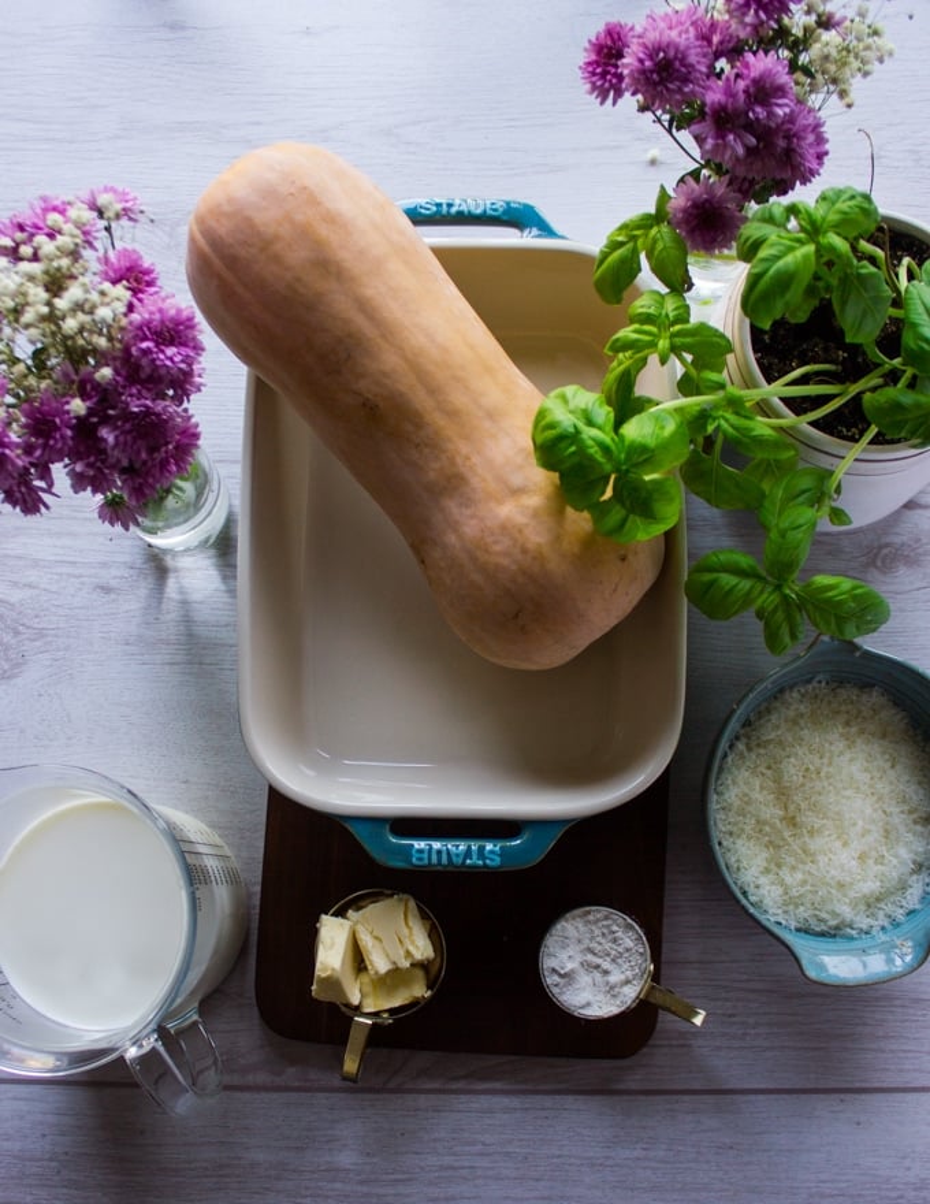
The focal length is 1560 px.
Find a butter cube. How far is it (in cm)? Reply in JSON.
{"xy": [337, 962], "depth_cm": 78.7}
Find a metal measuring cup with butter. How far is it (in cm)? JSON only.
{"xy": [376, 963], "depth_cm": 80.0}
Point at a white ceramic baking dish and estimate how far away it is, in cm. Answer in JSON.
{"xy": [402, 662], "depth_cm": 85.5}
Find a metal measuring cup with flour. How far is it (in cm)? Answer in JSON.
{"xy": [603, 966], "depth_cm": 81.4}
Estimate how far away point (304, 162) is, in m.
0.77
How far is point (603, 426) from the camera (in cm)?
69.3
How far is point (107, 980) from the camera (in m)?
0.81
